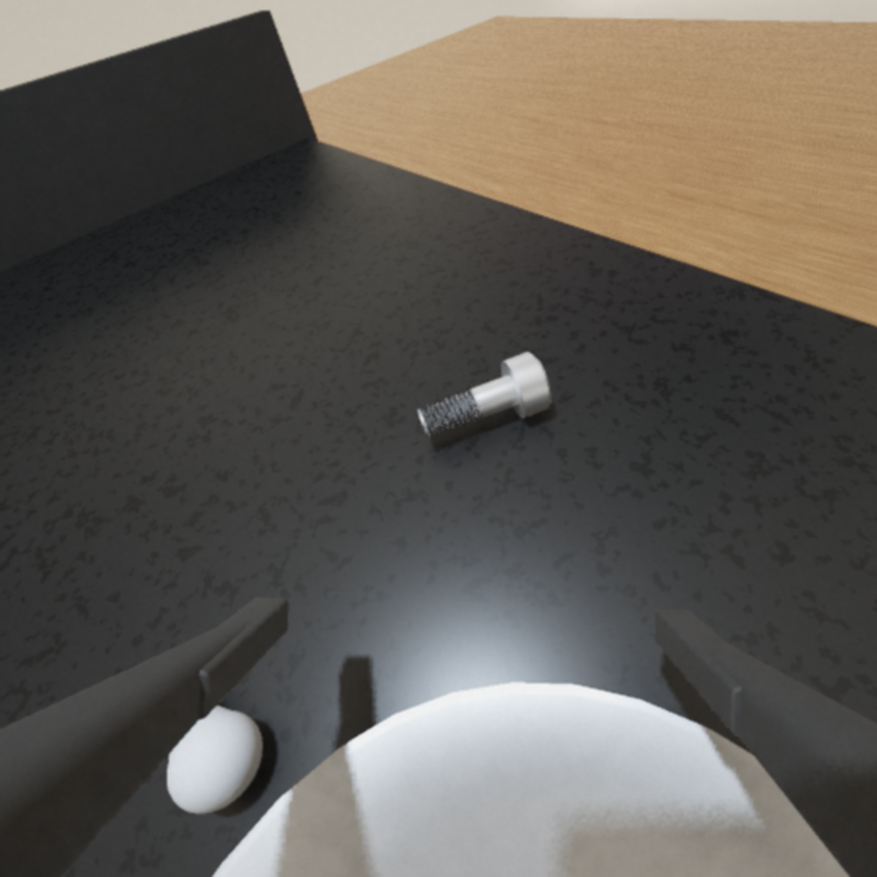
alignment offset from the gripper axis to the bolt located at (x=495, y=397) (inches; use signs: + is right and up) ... +0.4, +2.7
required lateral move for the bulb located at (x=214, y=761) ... left
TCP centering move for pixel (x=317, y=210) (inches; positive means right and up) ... -6.0, +10.4
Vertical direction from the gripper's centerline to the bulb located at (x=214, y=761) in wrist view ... down
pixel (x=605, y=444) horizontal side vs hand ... right
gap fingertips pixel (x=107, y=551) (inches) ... 7.9
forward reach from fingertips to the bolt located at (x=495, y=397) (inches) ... 3.5
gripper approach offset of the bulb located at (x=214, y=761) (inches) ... 0.3
